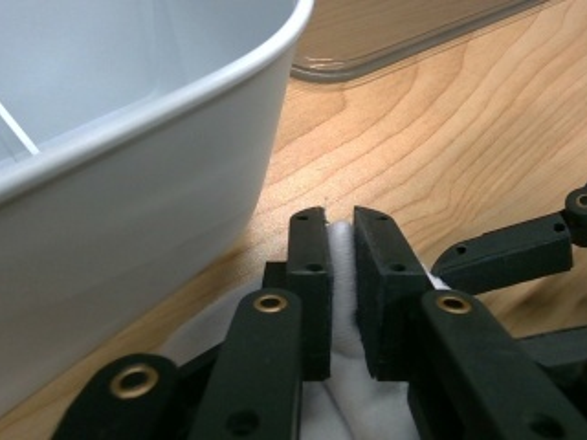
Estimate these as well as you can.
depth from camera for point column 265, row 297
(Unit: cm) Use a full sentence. In this image, the depth of point column 265, row 297 is roughly 7.6 cm.
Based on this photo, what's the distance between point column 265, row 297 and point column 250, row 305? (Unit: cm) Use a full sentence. Point column 265, row 297 and point column 250, row 305 sit about 0.3 cm from each other.
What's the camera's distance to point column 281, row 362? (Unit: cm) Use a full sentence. The distance between the lens and point column 281, row 362 is 6.0 cm.
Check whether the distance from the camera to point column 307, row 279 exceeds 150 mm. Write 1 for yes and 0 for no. 0
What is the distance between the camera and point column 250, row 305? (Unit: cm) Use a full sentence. From the viewpoint of this photo, point column 250, row 305 is 7.4 cm away.
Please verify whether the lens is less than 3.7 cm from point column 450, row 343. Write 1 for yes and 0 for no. 0
